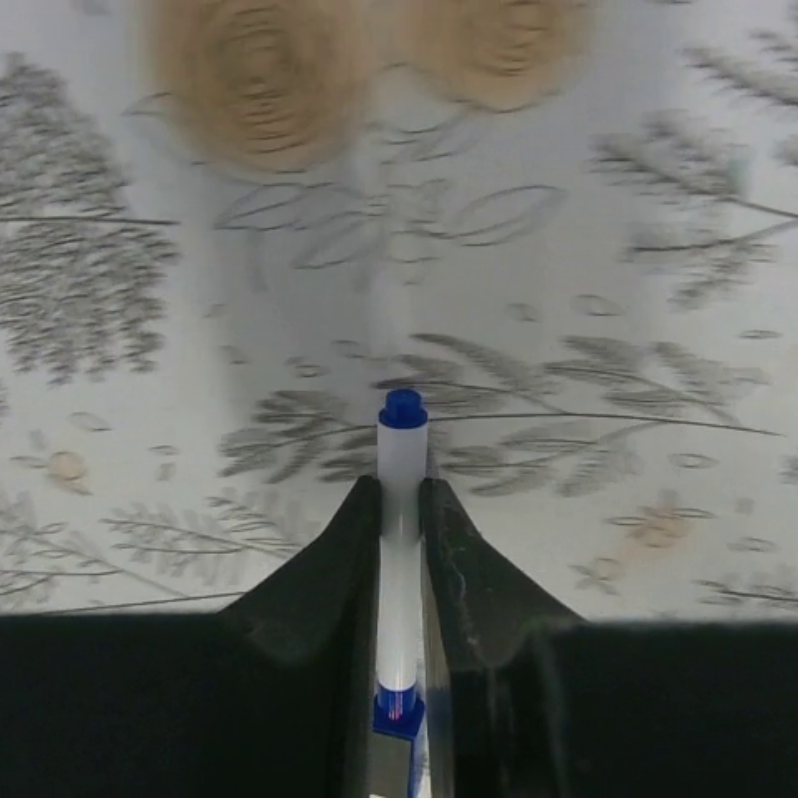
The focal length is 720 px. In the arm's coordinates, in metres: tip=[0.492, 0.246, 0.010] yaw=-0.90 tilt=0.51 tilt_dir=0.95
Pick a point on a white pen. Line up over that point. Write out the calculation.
White pen: at (401, 449)
Spot straight below the gripper: (406, 486)
Offset right in the picture ~ 0.001 m
Offset up in the picture ~ 0.014 m
Picture right, in the arm's axes = (cos(yaw), sin(yaw)) = (cos(-0.90), sin(-0.90)) = (0.622, -0.783)
Picture up, in the arm's axes = (-sin(yaw), cos(yaw)) = (0.783, 0.622)
Move = offset right * picture right + offset up * picture up = 0.001 * (0.622, -0.783) + 0.014 * (0.783, 0.622) = (0.012, 0.008) m
Target = tip + move = (0.492, 0.246) + (0.012, 0.008) = (0.504, 0.254) m
Length of the move = sqrt(0.012**2 + 0.008**2) = 0.014 m
Lined up before the move (within 0.02 m)? 0.014 < 0.02, so yes
